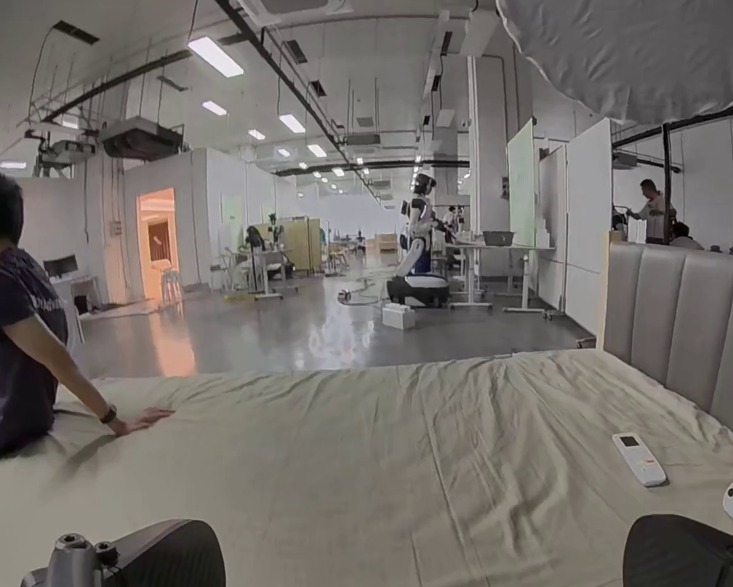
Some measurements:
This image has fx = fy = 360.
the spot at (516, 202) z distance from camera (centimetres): 407
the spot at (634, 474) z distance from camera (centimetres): 40
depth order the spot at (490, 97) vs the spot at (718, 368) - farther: spot at (490, 97)
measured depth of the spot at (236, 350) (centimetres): 316
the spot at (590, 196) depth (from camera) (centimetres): 251
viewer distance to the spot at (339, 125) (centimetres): 777
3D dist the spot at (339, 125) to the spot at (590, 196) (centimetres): 655
